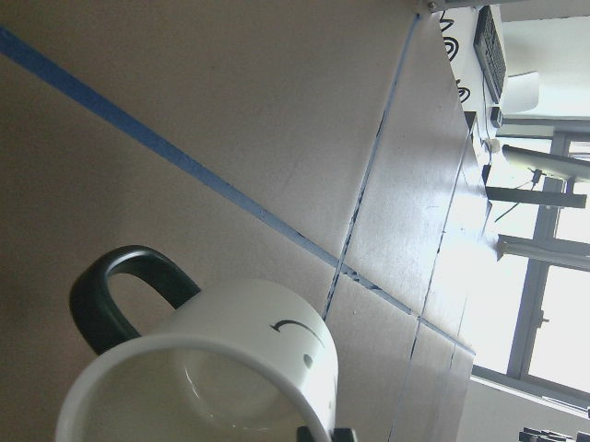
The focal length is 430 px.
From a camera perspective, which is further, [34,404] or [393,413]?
[393,413]

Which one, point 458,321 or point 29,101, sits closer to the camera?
point 29,101

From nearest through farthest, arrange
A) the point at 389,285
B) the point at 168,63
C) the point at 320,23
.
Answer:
the point at 168,63, the point at 320,23, the point at 389,285

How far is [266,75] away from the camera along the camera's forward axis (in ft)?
1.076

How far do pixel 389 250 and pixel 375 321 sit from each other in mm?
103

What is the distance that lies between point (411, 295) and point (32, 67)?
0.644m

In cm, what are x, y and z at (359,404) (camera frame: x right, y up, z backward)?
(9.1, -25.6, -60.0)

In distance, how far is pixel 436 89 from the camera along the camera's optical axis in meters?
0.657

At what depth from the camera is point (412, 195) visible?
647 mm

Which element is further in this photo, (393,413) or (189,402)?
(393,413)

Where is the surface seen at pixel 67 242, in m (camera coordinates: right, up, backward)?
(-0.117, -0.010, -0.220)

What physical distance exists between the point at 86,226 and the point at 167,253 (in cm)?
5.9

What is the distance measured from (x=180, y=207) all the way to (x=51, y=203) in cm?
8.2

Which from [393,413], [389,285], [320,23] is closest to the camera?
[320,23]

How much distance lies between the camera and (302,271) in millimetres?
417

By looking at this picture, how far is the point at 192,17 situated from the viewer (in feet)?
0.859

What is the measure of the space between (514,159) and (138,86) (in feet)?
3.663

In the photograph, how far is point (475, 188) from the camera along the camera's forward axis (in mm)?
997

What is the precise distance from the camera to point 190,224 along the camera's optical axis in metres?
0.287

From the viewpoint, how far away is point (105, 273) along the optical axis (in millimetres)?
174

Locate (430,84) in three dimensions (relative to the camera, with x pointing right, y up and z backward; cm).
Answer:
(19.9, 20.4, -63.0)

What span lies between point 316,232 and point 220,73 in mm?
192

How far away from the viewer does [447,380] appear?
1.075m
